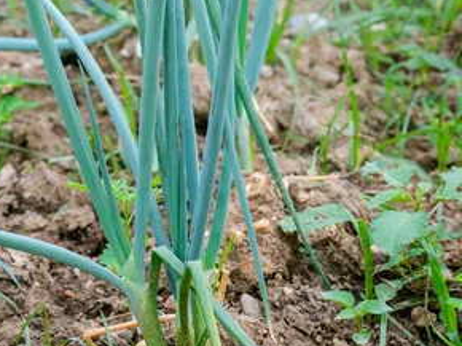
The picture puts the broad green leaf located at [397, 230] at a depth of 926 mm.
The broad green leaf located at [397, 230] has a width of 21 mm.
